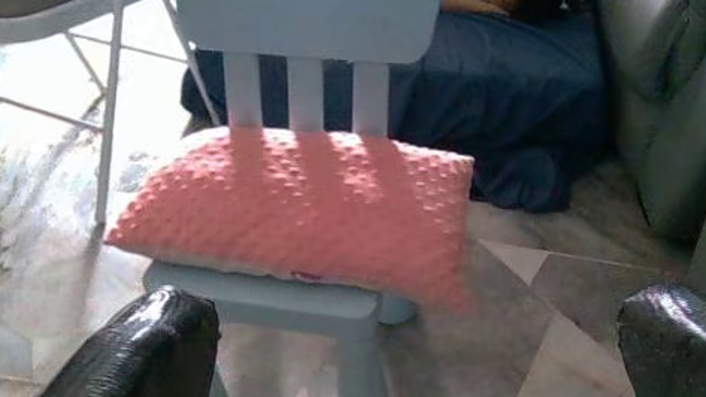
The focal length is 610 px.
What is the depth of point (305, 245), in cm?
66.3
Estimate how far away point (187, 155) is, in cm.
74.8
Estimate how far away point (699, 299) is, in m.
0.090
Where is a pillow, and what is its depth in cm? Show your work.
Position in the image: (348, 209)
Edges: (149, 178), (465, 231)
Apparent size = √((465 − 149)² + (231 − 178)²) = 320 px
Physical size ≈ 38.1 cm
Depth = focal length × physical size / apparent size = 610 × 38.1 / 320 = 72.6 cm
